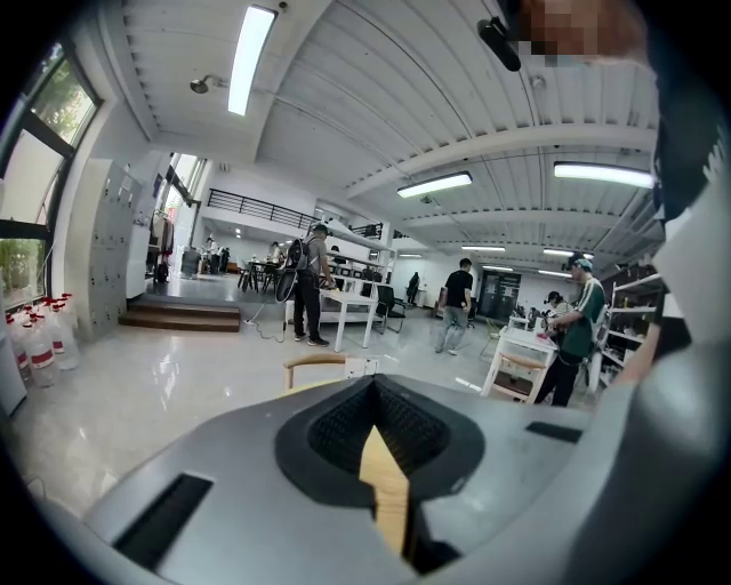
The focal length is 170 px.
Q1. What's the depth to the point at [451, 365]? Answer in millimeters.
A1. around 2439 millimeters

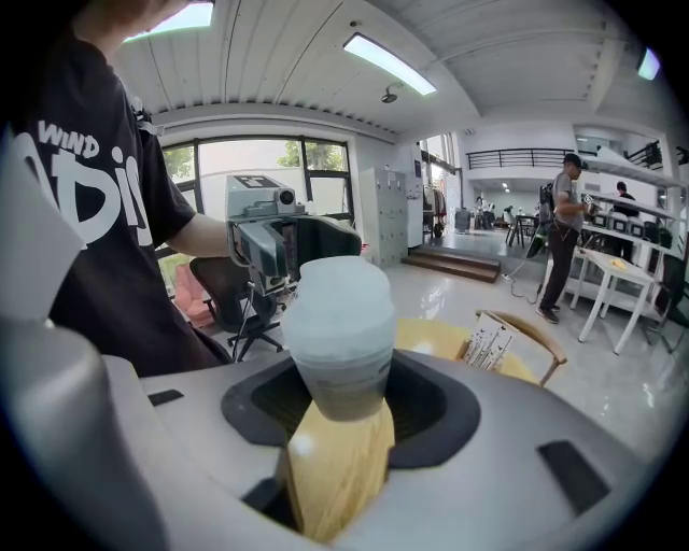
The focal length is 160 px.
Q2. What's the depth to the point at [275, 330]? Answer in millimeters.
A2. around 1705 millimeters

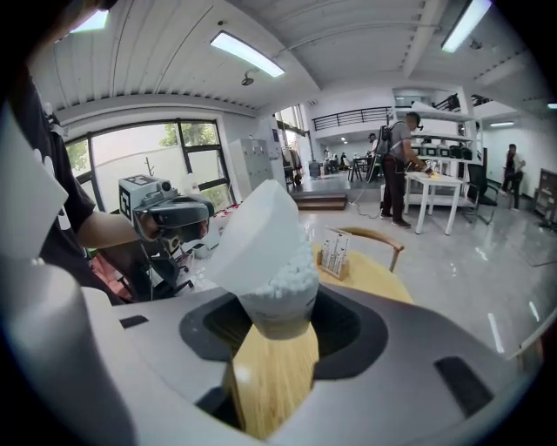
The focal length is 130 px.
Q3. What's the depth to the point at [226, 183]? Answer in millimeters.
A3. around 3109 millimeters

